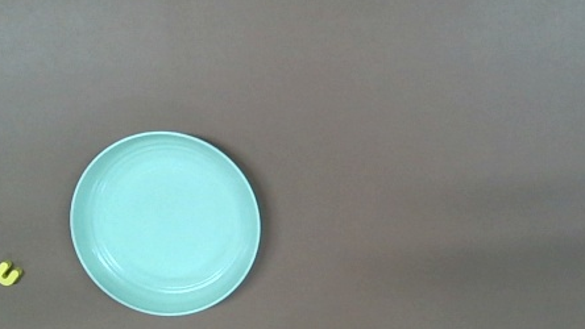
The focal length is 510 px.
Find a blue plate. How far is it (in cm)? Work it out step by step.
Position in the image: (164, 220)
Edge pixels: (97, 156), (232, 291)
Apparent size = √((232 - 97)² + (291 - 156)²) = 191 px
Real size ≈ 19.9 cm
Depth = focal length · real size / apparent size = 510 · 19.9 / 191 = 53.1 cm
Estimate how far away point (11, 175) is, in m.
0.55
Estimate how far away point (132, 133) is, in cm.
53.8
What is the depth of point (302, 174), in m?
0.54
